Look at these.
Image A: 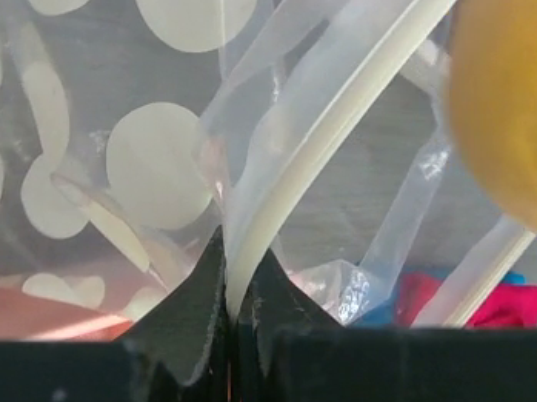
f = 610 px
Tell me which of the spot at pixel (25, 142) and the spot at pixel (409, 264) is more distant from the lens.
the spot at pixel (409, 264)

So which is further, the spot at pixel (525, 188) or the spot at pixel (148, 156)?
the spot at pixel (148, 156)

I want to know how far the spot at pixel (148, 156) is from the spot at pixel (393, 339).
23.9 cm

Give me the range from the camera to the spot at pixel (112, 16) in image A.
26.8 cm

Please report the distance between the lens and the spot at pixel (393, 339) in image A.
3.5 cm

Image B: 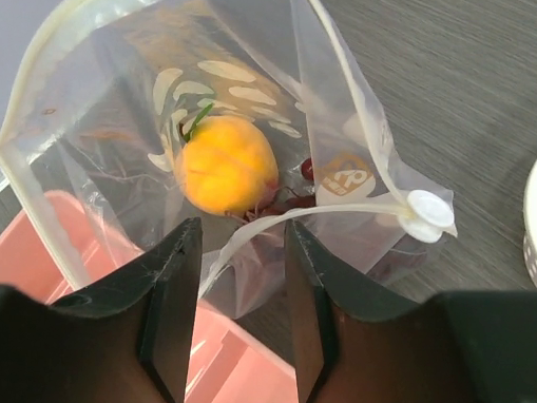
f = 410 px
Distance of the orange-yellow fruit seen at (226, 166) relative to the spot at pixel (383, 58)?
20.3 cm

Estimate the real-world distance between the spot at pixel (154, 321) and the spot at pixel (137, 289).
0.8 cm

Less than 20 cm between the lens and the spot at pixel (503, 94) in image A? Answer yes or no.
yes

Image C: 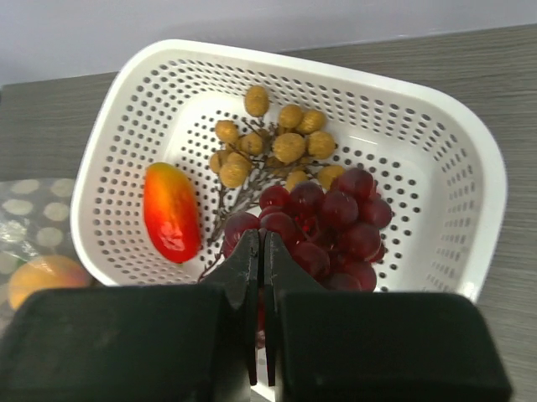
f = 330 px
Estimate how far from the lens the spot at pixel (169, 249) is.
33.3 cm

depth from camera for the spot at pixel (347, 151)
31.5 cm

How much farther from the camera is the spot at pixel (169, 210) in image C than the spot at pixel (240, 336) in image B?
8.7 cm

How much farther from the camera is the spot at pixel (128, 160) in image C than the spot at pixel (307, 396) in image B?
27.1 cm

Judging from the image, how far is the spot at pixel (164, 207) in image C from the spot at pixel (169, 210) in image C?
0.7 cm

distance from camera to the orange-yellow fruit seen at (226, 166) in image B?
28.9 cm

